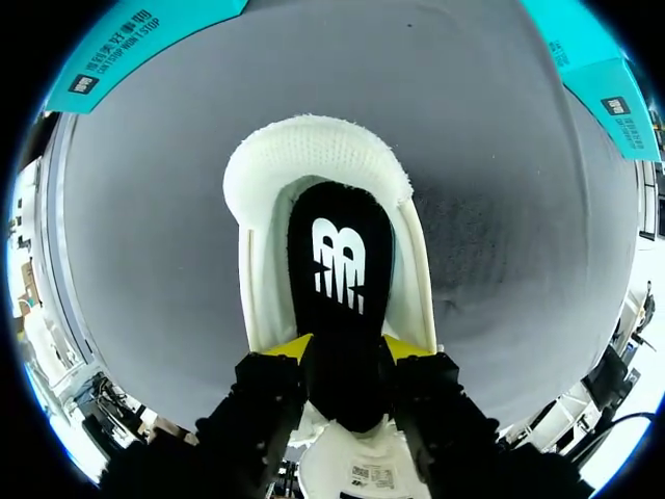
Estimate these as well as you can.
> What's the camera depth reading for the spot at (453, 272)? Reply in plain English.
It's 0.170 meters away.
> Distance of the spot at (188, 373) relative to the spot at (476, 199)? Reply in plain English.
Close to 0.378 meters.
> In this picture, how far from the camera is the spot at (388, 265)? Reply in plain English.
That's 0.112 meters.
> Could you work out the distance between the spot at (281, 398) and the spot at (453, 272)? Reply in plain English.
Close to 0.160 meters.
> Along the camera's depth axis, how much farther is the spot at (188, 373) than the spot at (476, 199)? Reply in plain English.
Roughly 0.044 meters farther from the camera.
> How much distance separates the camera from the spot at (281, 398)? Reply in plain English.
0.061 meters from the camera.
